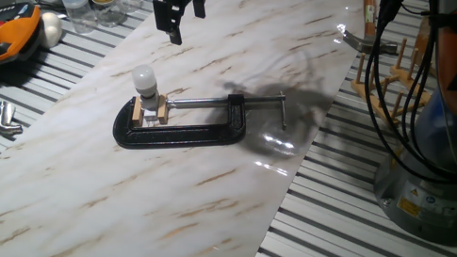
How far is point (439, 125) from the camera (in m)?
0.668
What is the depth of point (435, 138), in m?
0.666
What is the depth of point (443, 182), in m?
0.669
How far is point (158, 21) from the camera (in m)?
0.747
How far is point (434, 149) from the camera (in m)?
0.664
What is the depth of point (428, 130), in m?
0.677
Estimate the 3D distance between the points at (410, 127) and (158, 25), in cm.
45.9
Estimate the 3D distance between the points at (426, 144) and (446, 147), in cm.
2.9
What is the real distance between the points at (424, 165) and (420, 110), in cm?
9.0
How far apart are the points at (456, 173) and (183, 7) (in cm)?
51.9
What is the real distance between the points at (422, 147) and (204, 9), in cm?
46.8
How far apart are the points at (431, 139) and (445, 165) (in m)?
0.043
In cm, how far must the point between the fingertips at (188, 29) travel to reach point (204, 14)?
4.7
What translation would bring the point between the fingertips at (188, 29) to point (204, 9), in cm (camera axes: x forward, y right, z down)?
0.7, 2.8, -4.0
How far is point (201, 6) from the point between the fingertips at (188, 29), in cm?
5.1
